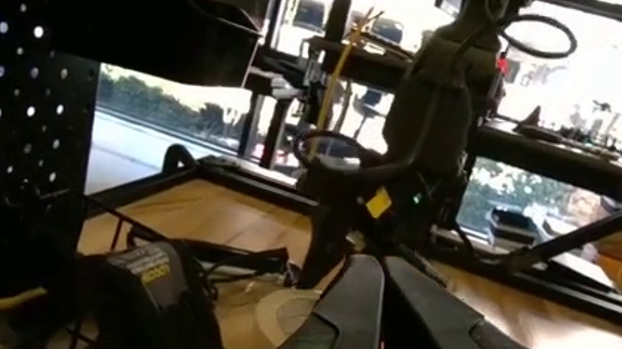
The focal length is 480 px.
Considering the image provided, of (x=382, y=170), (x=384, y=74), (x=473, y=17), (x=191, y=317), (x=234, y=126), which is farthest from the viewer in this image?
(x=234, y=126)

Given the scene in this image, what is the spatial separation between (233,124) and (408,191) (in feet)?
10.79

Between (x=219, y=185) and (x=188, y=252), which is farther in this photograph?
(x=219, y=185)

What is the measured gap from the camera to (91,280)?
0.27 meters

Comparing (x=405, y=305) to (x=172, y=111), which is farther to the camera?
(x=172, y=111)

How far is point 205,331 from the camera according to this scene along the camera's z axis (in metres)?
0.32

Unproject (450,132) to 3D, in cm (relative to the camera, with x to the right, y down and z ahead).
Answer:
(10.7, -3.2, 36.7)

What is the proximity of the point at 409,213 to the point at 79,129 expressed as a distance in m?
0.28

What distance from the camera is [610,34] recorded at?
2943 millimetres

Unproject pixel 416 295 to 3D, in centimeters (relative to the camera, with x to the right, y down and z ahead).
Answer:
(1.8, 2.1, 8.0)

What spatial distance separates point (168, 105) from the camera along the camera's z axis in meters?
3.70

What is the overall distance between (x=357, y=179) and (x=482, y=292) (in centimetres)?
43.8

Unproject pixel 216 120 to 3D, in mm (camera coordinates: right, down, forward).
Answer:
(-703, -401, 3632)

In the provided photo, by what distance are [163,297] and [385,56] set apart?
3.197 ft

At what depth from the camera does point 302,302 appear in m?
0.46

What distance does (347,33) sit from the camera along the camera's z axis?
3.802 feet

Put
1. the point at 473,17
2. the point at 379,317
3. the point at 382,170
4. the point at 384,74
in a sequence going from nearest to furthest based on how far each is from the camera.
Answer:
the point at 379,317 → the point at 382,170 → the point at 473,17 → the point at 384,74

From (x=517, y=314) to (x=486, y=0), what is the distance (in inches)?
17.23

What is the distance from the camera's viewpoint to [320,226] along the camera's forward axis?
1.473ft

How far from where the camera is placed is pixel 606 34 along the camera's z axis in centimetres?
295.0

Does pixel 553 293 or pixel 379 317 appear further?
pixel 553 293

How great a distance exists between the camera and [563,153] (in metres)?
1.14

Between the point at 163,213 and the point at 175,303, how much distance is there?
388 mm
